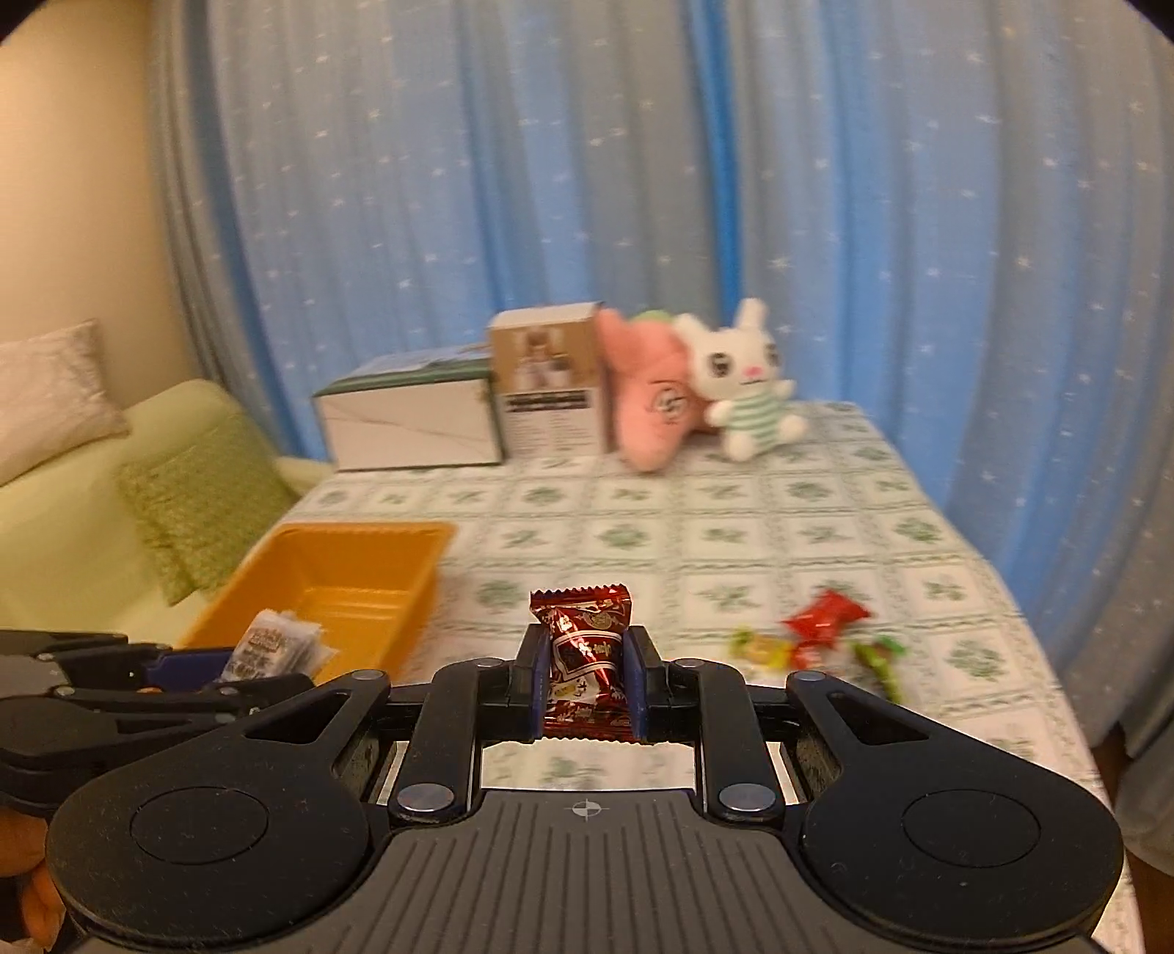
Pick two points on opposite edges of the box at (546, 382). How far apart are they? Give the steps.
Actual size ~ 14.1 cm
Endpoints: (495, 388), (604, 376)
Size in pixels = sqrt((604 - 495)**2 + (388 - 376)**2) = 110 px
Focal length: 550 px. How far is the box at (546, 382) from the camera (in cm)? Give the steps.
Distance = focal length * actual size / size in pixels = 550 * 14.1 / 110 = 70.5 cm
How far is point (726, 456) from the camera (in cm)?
66.9
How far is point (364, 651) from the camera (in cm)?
44.4
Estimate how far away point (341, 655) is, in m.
0.440
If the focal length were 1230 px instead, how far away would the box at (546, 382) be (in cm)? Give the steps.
Distance = focal length * actual size / size in pixels = 1230 * 14.1 / 110 = 157.7 cm
